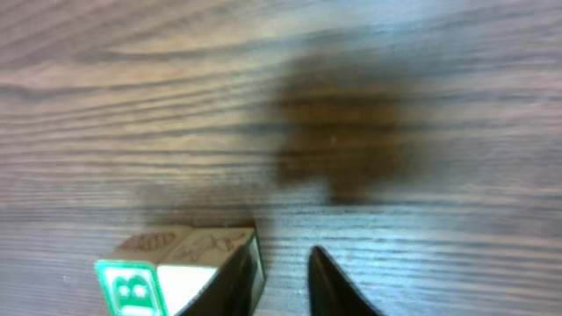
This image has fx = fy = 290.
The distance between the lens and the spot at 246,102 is 11.2 cm.
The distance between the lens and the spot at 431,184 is 10.3 cm.
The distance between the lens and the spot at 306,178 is 11.4 cm.
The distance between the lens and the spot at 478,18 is 8.7 cm.
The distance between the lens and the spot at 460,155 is 9.8 cm.
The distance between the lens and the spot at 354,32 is 9.6 cm.
